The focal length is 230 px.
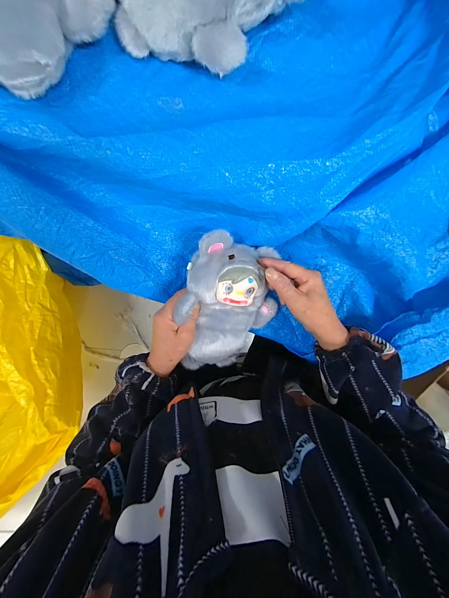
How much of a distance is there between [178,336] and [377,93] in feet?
1.259

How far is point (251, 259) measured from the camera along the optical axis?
314 mm

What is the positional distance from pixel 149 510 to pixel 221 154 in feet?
1.090

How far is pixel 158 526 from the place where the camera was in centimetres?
17.9

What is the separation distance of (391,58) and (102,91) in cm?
34.2

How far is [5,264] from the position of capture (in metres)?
0.517

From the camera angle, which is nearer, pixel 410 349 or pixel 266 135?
pixel 266 135

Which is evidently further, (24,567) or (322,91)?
(322,91)

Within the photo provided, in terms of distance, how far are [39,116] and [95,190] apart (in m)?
0.080

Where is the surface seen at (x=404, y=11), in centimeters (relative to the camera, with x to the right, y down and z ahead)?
(22.2, -35.4, 28.8)

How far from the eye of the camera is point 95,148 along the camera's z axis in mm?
235

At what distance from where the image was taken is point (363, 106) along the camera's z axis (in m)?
0.270

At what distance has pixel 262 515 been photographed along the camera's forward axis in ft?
0.620

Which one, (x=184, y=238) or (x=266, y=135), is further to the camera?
(x=184, y=238)

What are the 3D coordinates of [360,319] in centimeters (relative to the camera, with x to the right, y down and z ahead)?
(22.7, 3.5, 39.0)

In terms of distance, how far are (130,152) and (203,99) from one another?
10.6 cm

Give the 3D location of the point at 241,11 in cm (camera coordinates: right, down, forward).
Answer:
(1.7, -27.8, 22.6)

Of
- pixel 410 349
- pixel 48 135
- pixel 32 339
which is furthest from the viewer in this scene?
pixel 32 339

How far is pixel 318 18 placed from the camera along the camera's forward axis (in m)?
0.274

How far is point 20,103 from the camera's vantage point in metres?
0.225

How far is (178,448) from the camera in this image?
23.3 cm

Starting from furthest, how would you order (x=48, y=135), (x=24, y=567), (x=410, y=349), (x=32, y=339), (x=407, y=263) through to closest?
(x=32, y=339), (x=410, y=349), (x=407, y=263), (x=48, y=135), (x=24, y=567)

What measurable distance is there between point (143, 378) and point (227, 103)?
0.348 m
